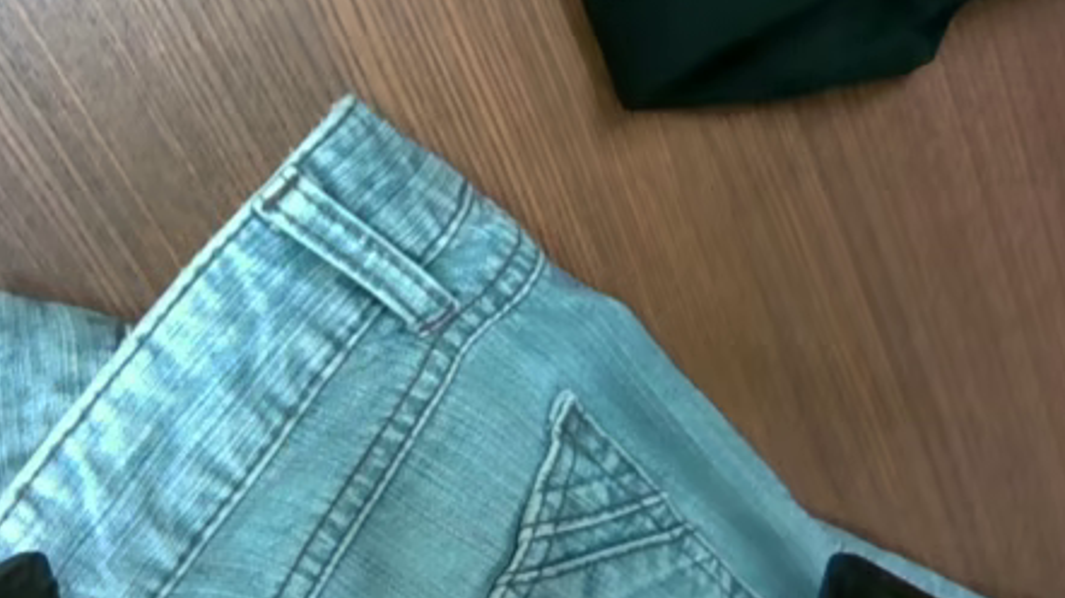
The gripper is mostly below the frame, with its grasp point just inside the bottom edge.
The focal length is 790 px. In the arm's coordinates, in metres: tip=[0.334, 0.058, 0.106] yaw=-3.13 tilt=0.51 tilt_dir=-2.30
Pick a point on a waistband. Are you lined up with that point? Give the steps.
Waistband: at (396, 266)
Where the gripper would land: (304, 435)
Gap right in the picture ~ 0.020 m
Gap up in the picture ~ 0.039 m
Picture right, in the arm's axes = (cos(yaw), sin(yaw)) = (cos(-3.13), sin(-3.13)) = (-1.000, -0.012)
Picture up, in the arm's axes = (-sin(yaw), cos(yaw)) = (0.012, -1.000)
Move = gap right * picture right + gap up * picture up = 0.020 * (-1.000, -0.012) + 0.039 * (0.012, -1.000) = (-0.020, -0.039) m
Target = tip + move = (0.334, 0.058) + (-0.020, -0.039) = (0.314, 0.019) m
Distance to move = sqrt((-0.020)**2 + (-0.039)**2) = 0.044 m
Lined up (within 0.02 m)? 0.044 >= 0.02, so no
